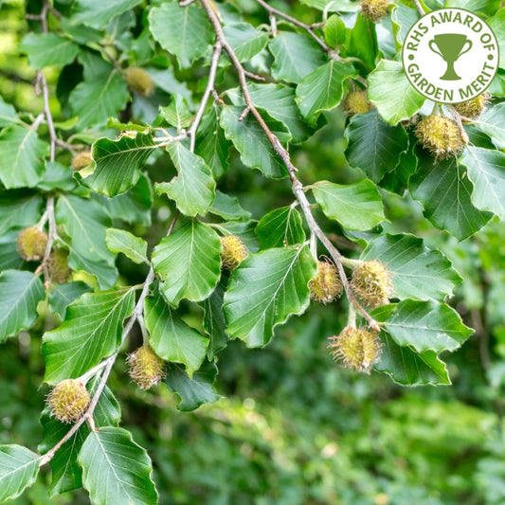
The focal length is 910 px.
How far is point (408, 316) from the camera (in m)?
0.60
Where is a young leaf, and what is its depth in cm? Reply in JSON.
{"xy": [267, 292], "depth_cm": 61.9}
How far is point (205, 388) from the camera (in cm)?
66.0
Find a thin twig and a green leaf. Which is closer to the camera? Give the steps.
Thin twig: at (205, 96), depth ≈ 70.0 cm
Green leaf: at (76, 441), depth ≈ 62.5 cm
Compare the depths: 62.5 < 70.0
Closer: green leaf
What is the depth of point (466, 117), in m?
0.67
